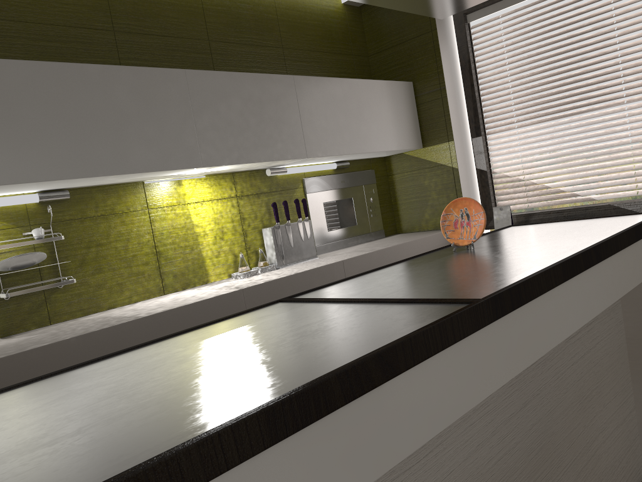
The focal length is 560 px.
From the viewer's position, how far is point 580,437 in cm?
196

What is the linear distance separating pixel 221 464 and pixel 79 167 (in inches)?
66.0

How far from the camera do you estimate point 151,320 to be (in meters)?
2.09

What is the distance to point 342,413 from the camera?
85 cm

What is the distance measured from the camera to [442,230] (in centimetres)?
211

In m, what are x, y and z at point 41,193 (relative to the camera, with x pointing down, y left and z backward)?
(-0.19, 1.13, -2.26)

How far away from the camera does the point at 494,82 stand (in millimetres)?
11933

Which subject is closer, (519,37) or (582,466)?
(582,466)

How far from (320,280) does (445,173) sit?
1.32 m

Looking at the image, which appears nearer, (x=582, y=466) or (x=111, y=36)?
(x=582, y=466)

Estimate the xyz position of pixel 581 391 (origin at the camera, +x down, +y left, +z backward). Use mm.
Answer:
(537, -931, -1988)

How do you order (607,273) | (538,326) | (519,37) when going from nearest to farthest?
1. (538,326)
2. (607,273)
3. (519,37)

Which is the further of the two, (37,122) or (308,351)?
(37,122)

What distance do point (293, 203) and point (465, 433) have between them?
202cm

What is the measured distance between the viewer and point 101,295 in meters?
2.43

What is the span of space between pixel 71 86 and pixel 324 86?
1.37m

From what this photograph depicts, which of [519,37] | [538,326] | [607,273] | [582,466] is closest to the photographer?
[538,326]

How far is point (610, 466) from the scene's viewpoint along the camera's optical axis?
83.9 inches

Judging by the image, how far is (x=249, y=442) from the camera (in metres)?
0.72

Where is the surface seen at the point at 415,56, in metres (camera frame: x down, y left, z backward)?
(-1.18, -0.61, -3.57)

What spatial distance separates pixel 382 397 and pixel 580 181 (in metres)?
2.72

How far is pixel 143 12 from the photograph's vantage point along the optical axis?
2.67 m

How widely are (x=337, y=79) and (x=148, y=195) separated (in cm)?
124
